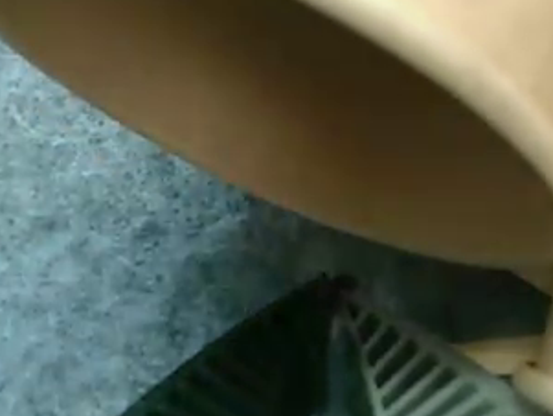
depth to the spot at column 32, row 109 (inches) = 5.6
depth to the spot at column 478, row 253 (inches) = 4.0
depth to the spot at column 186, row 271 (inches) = 5.4
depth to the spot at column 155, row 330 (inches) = 5.4
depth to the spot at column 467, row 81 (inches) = 2.4
